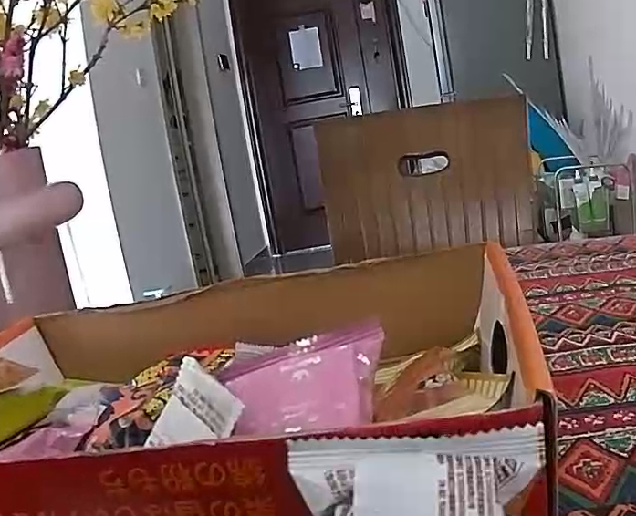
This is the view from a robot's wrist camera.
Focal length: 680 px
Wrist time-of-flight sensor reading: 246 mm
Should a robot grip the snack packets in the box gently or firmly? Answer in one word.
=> Gently
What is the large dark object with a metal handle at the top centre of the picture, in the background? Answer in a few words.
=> A dark brown door
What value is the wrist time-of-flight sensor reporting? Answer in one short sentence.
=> The wrist time-of-flight sensor reads 246 mm.
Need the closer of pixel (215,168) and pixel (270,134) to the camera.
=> pixel (215,168)
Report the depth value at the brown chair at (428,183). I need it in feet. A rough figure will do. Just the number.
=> 4
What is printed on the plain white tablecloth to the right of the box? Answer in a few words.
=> It's not plain white; it's red and patterned
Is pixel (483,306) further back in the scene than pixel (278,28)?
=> No.
